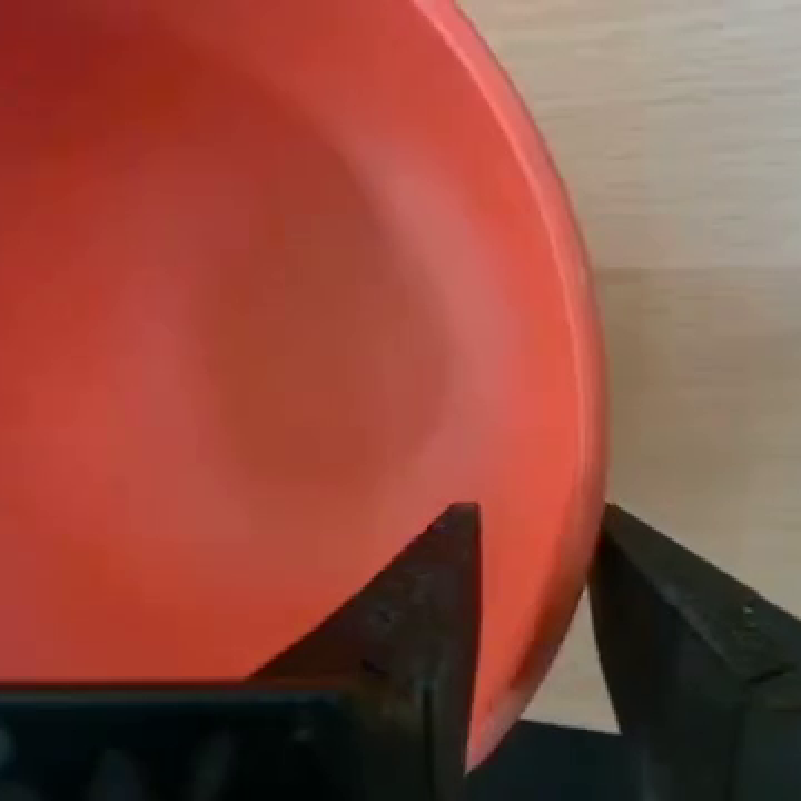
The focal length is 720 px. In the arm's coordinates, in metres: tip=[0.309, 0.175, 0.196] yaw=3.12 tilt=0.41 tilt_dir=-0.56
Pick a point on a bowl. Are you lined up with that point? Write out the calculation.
Bowl: at (176, 334)
Where the gripper would land: (540, 528)
Gap right in the image ≈ -0.090 m
Gap up in the image ≈ 0.028 m
Image right, in the arm's axes = (cos(yaw), sin(yaw)) = (cos(3.12), sin(3.12)) = (-1.000, 0.022)
Image up, in the arm's axes = (-sin(yaw), cos(yaw)) = (-0.022, -1.000)
Move = gap right × image right + gap up × image up = -0.090 × (-1.000, 0.022) + 0.028 × (-0.022, -1.000) = (0.089, -0.030) m
Goal = tip + move = (0.309, 0.175) + (0.089, -0.030) = (0.398, 0.145) m
Length of the move = √(0.089² + (-0.030)²) = 0.094 m
Lined up (within 0.02 m)? 0.094 ≥ 0.02, so no
